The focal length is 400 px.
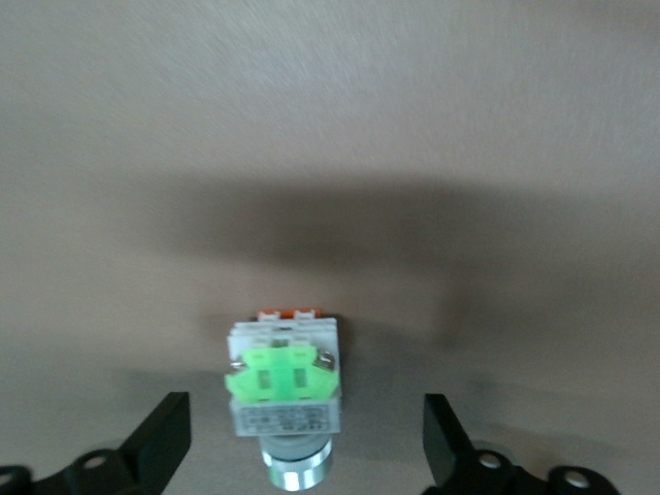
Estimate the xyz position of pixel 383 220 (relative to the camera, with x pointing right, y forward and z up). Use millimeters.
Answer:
(18, 143, 11)

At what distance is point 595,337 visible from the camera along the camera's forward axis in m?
0.157

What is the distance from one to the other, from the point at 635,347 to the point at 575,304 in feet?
0.108

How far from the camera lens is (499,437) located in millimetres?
172

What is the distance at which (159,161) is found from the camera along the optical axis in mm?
138

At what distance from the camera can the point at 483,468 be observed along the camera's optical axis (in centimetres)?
10.2

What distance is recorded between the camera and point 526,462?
176 mm

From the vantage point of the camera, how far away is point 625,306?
0.152 meters

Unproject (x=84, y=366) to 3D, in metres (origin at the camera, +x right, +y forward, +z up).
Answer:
(-0.103, 0.164, -0.047)

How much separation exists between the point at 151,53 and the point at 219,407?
13.7cm

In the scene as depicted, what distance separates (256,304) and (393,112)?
0.281ft

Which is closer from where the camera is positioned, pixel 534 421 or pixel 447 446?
pixel 447 446

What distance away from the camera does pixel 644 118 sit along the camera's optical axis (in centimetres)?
13.1

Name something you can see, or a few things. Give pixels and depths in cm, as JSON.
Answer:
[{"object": "green-faced button", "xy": [283, 384], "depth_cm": 13.6}]

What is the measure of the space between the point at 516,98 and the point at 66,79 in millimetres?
148

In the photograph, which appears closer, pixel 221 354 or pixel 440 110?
pixel 440 110

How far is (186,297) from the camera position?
154mm
